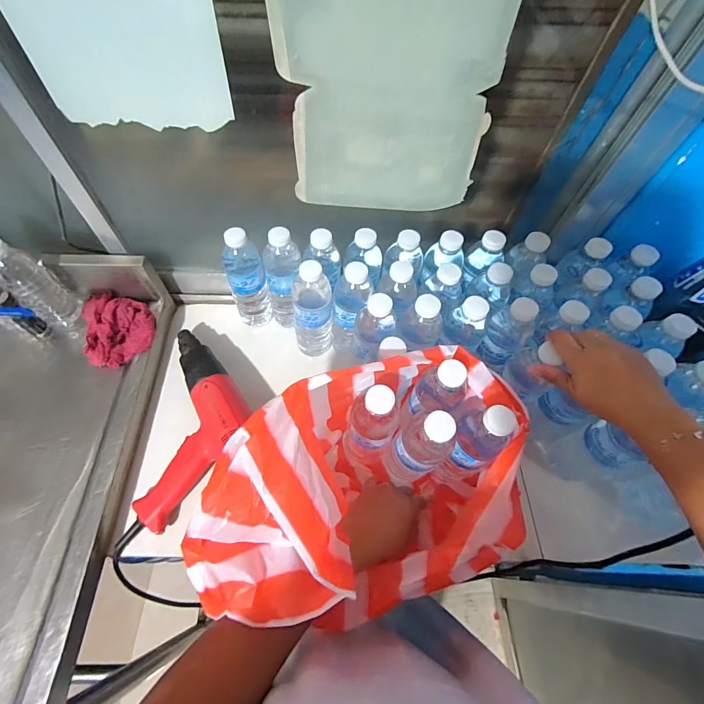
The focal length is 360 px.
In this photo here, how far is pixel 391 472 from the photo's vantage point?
0.548 m

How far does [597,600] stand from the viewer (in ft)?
2.619

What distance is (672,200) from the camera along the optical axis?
49.2 cm

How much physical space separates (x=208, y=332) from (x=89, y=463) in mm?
268

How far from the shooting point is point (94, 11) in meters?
0.310

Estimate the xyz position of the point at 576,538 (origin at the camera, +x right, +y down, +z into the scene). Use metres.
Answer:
(0.316, 0.261, 0.550)

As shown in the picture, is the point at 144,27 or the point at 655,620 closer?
the point at 144,27

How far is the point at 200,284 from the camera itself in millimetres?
655

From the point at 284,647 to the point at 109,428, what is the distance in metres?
0.378

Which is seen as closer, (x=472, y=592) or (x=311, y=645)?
(x=311, y=645)

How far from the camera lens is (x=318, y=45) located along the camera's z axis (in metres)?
0.338

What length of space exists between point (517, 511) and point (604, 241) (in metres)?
0.392

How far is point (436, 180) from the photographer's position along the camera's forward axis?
48.4cm

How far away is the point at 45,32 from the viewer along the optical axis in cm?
32.0

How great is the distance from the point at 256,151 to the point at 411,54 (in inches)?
15.66

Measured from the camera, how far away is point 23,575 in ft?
1.419

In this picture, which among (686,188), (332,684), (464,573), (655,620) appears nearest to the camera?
(332,684)

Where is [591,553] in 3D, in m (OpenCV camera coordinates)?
(0.332, 0.278, 0.544)

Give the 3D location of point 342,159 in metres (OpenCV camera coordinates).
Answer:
(-0.013, -0.248, 0.447)

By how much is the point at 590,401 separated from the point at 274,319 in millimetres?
494

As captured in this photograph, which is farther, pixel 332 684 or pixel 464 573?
pixel 464 573

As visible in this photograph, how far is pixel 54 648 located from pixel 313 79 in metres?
0.684

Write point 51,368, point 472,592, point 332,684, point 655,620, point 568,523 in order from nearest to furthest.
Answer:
point 332,684 → point 568,523 → point 51,368 → point 655,620 → point 472,592
